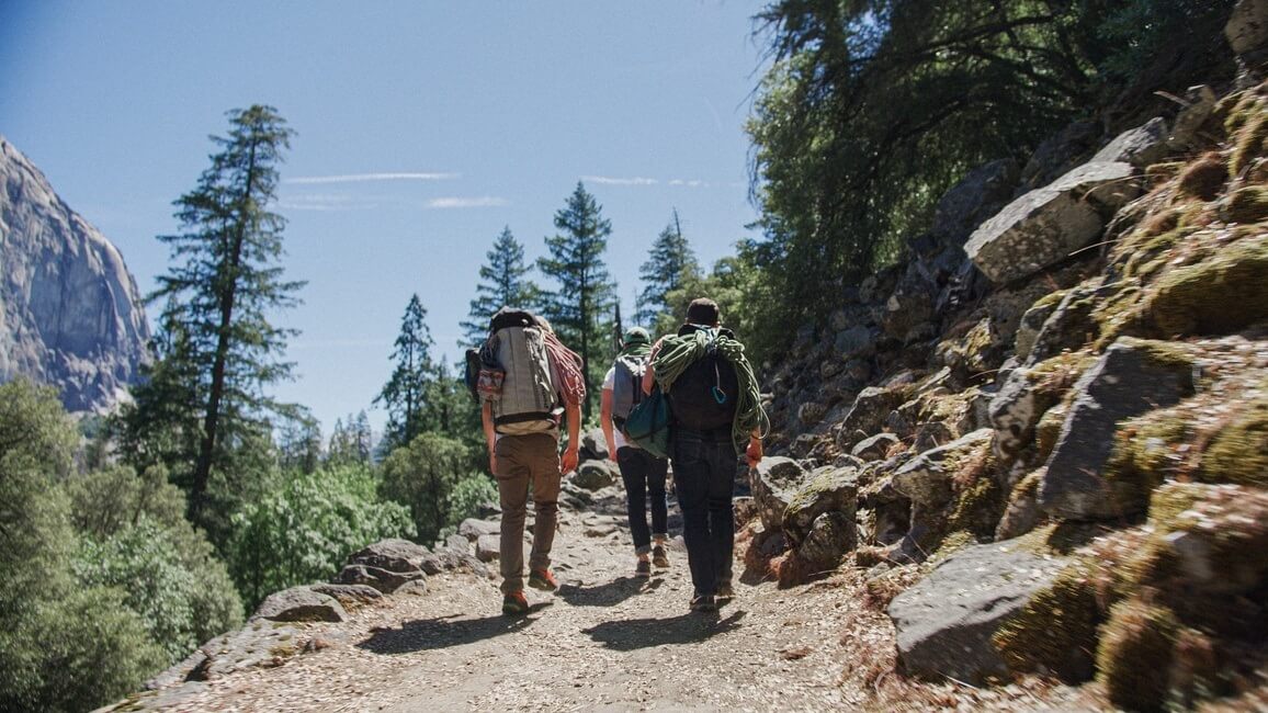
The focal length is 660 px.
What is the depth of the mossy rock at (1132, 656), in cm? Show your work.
Endpoints: (1137, 599), (1137, 712)
Actual size ≈ 30.9 cm
Size in the image = 712 − 599 = 113 px
Distance = focal length × actual size / size in the image = 660 × 30.9 / 113 = 180.5 cm
